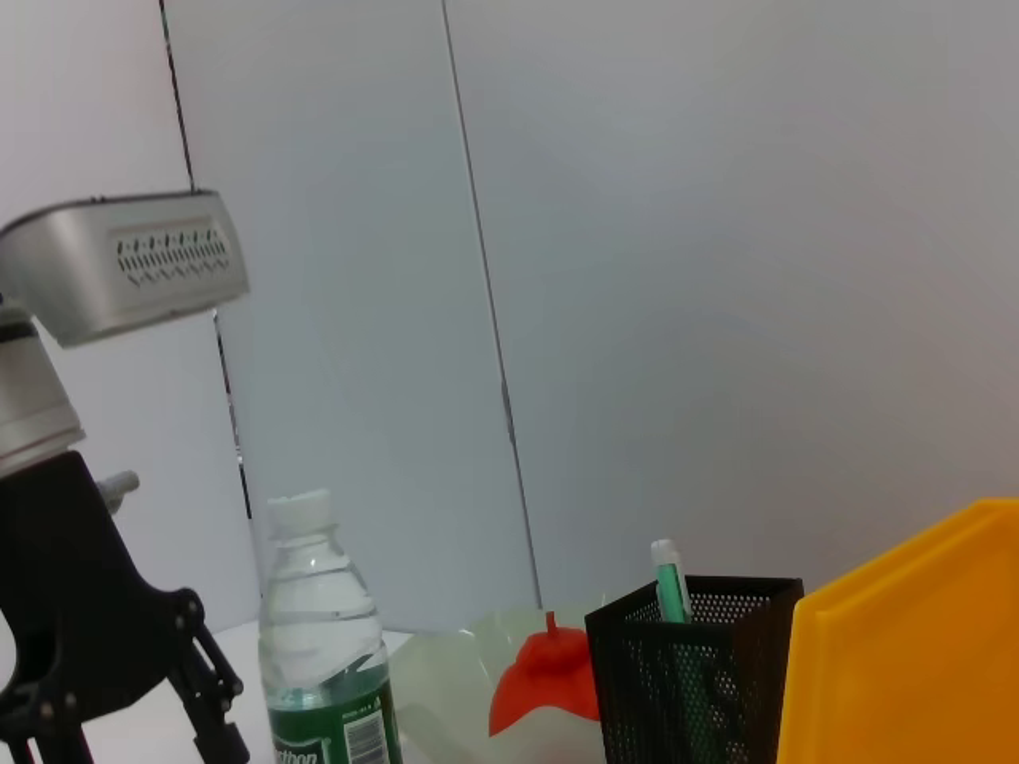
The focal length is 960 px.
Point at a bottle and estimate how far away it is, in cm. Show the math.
Pixel: (320, 629)
Endpoints: (260, 640), (380, 624)
Span in pixels = sqrt((380 - 260)**2 + (640 - 624)**2) = 121 px
Actual span ~ 5.8 cm
Depth = focal length * actual span / span in pixels = 960 * 5.8 / 121 = 46.0 cm
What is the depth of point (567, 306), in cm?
69.4
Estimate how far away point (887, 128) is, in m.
0.523
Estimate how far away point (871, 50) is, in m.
0.523
